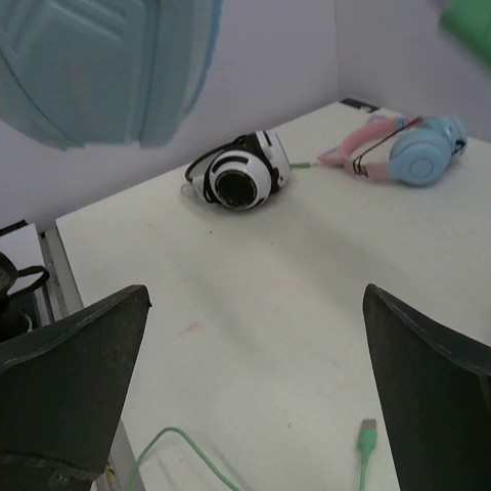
Prompt: Hey, how wide's the blue ear cup near column 419, row 155? Report lengths in inches. Tell me briefly.
Response: 3.3 inches, roughly.

